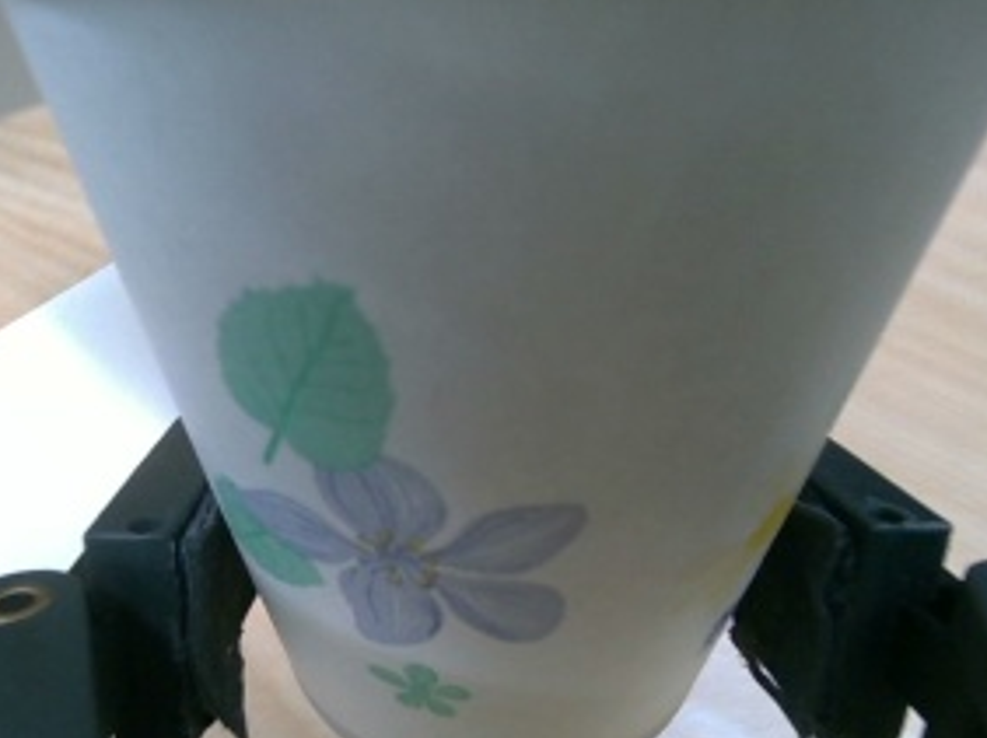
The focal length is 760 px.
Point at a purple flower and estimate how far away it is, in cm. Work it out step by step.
Location: (407, 578)
Edges: (258, 519), (557, 593)
Size in the image = √((557 − 258)² + (593 − 519)²) = 308 px
Actual size ≈ 2.4 cm
Depth = focal length × actual size ÷ size in the image = 760 × 2.4 ÷ 308 = 5.9 cm
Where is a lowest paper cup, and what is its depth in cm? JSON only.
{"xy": [523, 208], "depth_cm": 3.6}
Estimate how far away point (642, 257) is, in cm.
3.7
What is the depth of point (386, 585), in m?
0.060
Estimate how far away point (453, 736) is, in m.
0.075
